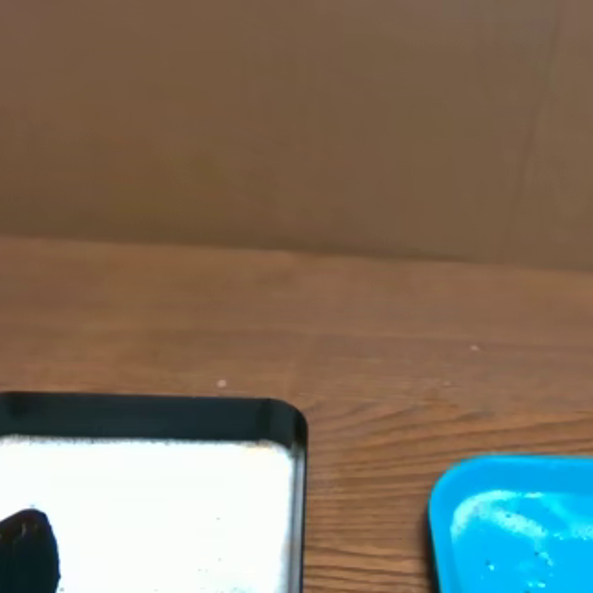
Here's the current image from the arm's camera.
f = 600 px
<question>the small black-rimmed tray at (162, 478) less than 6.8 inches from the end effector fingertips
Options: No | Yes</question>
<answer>No</answer>
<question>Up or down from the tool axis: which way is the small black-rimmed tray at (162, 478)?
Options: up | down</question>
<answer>down</answer>
